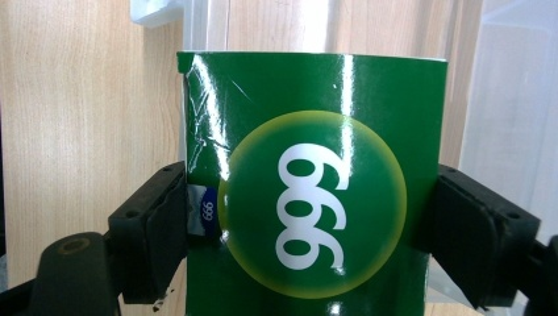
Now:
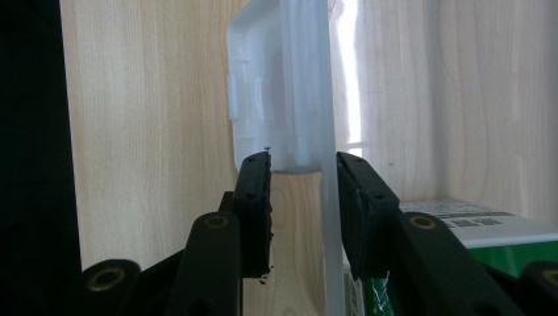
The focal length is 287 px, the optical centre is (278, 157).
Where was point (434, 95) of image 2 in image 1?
[331, 15]
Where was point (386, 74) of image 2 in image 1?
out of view
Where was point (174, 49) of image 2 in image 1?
out of view
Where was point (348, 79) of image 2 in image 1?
out of view
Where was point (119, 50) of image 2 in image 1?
out of view
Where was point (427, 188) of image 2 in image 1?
hidden
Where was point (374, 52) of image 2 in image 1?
out of view
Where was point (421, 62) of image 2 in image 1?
out of view
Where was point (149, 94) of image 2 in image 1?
out of view
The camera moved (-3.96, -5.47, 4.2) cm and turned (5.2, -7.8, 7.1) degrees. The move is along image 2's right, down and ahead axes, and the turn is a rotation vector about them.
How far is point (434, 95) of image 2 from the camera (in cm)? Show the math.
In image 1: (331, 15)
Lens distortion: small
With the camera's turn undone = (331, 15) rotated by (-5.2, 7.8, -7.1) degrees = (353, 35)
Disparity in x = 353 − 434 = -81 px
Pixels from centre = 353 − 278 = 75 px
Depth = (focal length × move right − pixels from centre × move ahead) ÷ disparity = (287 × (-3.96) − 75 × 4.2) ÷ (-81) = (-1136.52 − 315) ÷ (-81) = -1451.52 ÷ (-81) = 17.9 cm
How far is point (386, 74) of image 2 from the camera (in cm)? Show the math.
In image 1: out of view, so can't triangulate
Depth by eye ≈ 17.6 cm
